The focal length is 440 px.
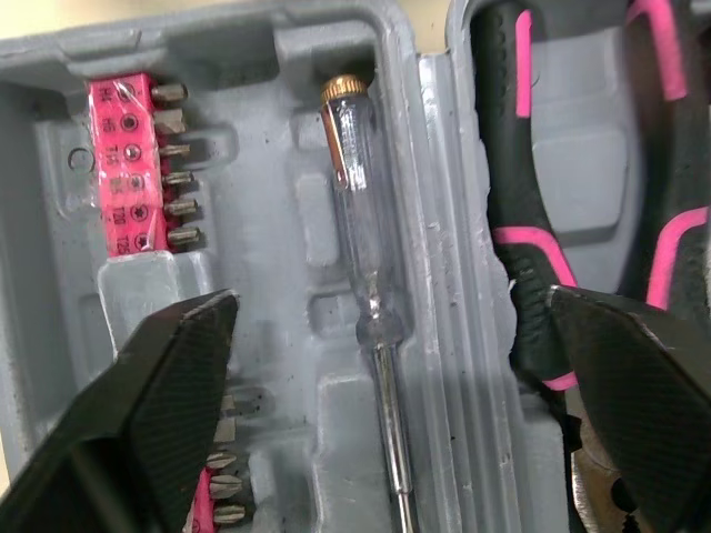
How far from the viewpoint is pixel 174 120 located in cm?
11.3

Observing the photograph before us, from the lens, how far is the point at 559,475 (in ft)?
0.36

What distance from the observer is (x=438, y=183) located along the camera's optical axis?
0.353 ft

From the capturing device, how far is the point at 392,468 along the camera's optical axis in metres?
0.11

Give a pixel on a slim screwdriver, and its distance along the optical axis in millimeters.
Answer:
(361, 233), 115 millimeters

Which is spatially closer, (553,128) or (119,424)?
(119,424)

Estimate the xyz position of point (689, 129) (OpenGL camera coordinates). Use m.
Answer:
(0.080, 0.033, -0.104)

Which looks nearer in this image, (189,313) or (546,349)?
(189,313)

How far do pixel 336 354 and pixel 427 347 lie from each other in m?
0.03

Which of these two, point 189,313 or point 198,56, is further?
point 198,56

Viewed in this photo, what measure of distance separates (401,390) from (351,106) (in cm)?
7.4

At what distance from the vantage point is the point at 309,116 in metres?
0.12

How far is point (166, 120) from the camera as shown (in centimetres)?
11.3

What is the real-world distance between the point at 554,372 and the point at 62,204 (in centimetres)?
13.8

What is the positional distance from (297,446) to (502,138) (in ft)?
0.32

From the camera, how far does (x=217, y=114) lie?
11.9 centimetres

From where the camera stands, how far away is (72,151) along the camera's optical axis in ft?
0.39

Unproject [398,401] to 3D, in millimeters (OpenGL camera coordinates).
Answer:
(11, -35, -114)
